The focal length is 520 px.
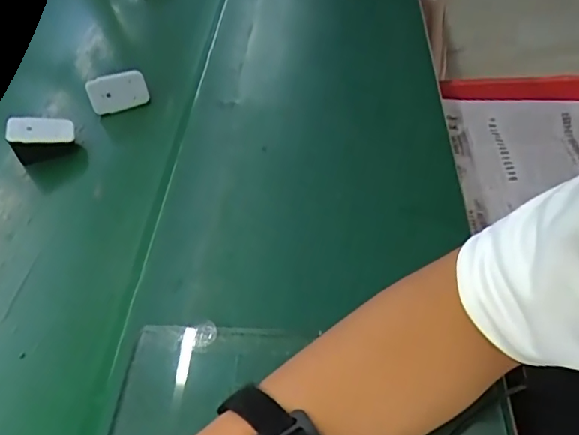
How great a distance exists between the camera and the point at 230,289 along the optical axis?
18.17 inches

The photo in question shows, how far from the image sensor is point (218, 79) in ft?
2.22

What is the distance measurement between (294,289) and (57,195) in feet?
0.93

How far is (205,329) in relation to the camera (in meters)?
0.41

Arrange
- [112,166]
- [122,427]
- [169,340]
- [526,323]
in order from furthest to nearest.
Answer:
1. [112,166]
2. [169,340]
3. [122,427]
4. [526,323]

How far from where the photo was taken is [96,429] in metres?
0.38

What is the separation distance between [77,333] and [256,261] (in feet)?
0.54

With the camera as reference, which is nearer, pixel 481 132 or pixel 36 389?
pixel 36 389

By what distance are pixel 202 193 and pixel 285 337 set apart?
190 millimetres

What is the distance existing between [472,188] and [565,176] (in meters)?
0.15

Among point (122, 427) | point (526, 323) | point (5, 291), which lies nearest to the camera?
point (526, 323)

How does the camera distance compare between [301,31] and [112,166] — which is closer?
[112,166]

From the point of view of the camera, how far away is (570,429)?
389 millimetres

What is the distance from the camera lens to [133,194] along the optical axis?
0.56 meters

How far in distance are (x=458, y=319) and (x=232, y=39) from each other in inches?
21.78

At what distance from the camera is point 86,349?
43.6 cm

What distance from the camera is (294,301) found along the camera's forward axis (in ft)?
1.62

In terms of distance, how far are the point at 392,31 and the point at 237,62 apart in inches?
9.13

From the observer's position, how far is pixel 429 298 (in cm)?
34.2

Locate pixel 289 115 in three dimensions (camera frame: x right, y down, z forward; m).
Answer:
(0.000, -0.126, 0.644)

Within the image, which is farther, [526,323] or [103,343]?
[103,343]

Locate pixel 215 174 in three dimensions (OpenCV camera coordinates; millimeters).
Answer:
(-77, -45, 546)

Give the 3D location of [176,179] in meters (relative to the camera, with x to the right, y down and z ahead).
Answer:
(-0.120, -0.040, 0.554)
